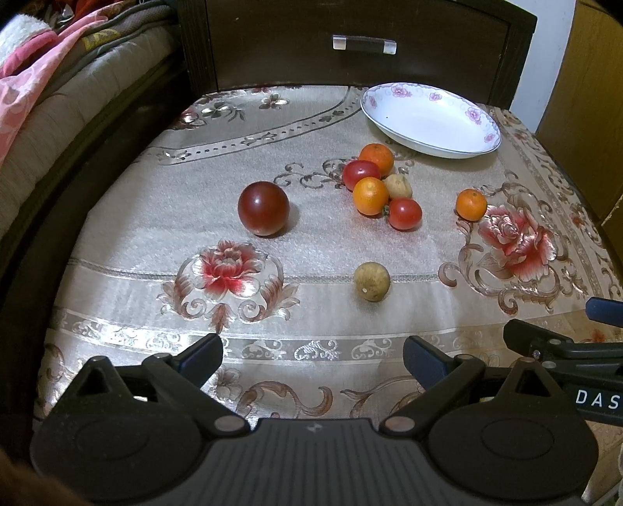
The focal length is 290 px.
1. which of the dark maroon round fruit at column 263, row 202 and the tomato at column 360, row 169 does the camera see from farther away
tomato
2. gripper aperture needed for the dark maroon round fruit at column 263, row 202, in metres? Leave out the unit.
0.040
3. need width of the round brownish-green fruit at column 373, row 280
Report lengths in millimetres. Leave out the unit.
25
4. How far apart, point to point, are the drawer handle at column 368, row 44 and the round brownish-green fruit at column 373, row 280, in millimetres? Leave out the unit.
343
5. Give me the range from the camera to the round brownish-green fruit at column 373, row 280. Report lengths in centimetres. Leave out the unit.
18.8
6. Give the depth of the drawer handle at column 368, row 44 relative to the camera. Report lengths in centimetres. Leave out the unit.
30.9
